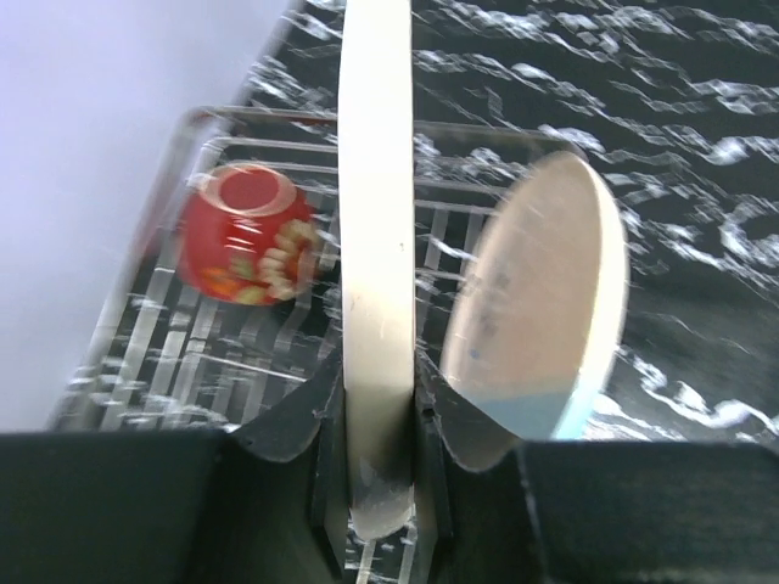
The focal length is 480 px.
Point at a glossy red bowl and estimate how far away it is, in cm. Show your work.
Location: (250, 237)
Edges: (245, 303), (254, 163)
Span in the image = √((254 - 245)² + (303 - 163)²) = 140 px
Real span ≈ 10.6 cm
Depth = focal length · real span / span in the image = 480 · 10.6 / 140 = 36.3 cm
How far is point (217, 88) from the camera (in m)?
0.490
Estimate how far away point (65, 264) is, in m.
0.406
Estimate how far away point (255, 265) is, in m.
0.338
